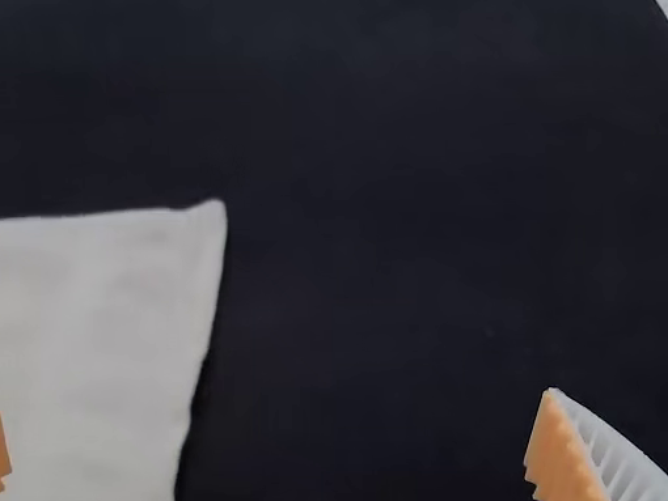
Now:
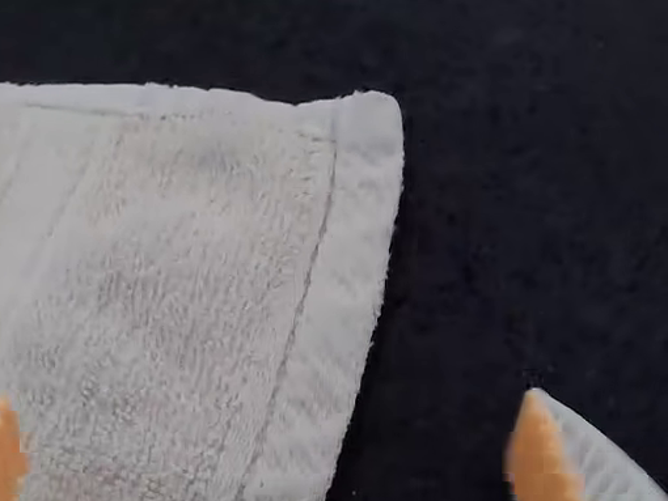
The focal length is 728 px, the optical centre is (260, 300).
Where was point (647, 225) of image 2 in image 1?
[332, 231]
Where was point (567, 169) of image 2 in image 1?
[297, 218]
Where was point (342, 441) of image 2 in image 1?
[213, 323]
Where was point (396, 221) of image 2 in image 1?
[227, 251]
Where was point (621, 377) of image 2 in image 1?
[318, 286]
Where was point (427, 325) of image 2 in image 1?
[240, 282]
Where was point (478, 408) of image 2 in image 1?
[261, 305]
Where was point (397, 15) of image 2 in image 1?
[226, 167]
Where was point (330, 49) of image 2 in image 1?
[198, 188]
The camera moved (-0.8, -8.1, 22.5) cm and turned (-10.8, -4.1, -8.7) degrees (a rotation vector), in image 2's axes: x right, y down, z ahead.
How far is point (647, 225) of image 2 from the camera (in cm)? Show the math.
Same point in image 1: (332, 231)
Lens distortion: too large to triangulate
Depth by eye ≈ 13.2 cm
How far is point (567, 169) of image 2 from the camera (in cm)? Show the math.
Same point in image 1: (297, 218)
Lens distortion: too large to triangulate
Depth by eye ≈ 14.1 cm
